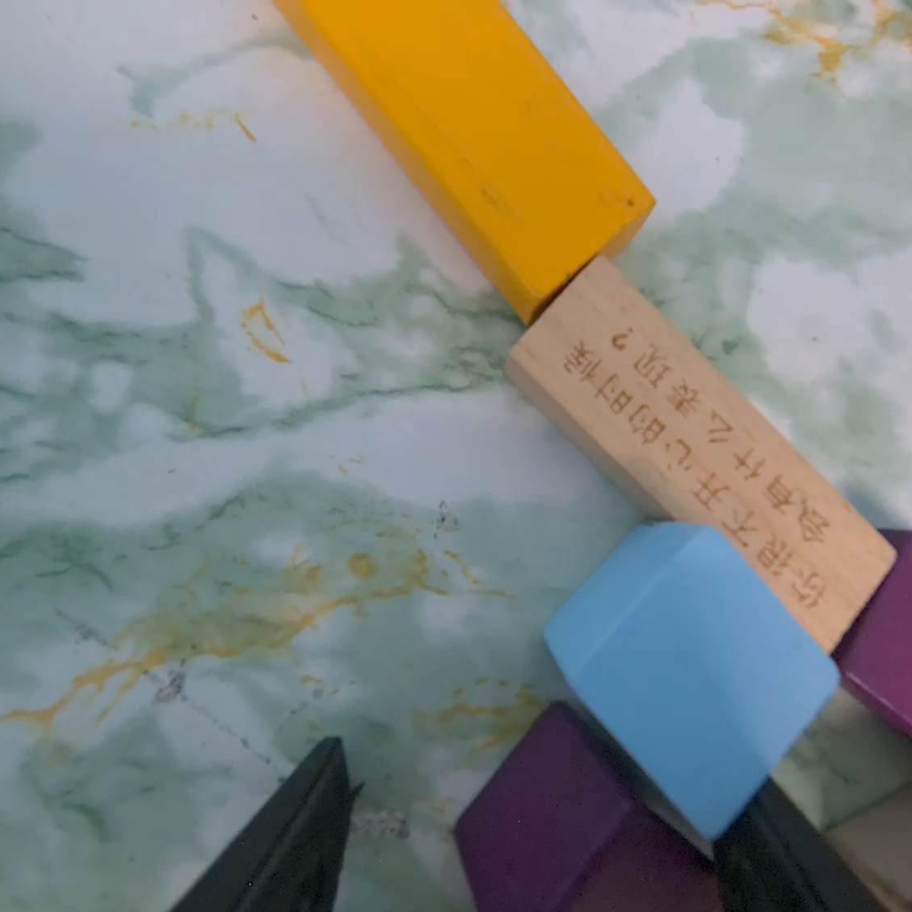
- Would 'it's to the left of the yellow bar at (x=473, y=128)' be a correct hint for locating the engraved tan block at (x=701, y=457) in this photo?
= no
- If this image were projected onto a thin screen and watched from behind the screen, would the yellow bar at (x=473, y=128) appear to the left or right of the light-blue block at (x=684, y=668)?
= right
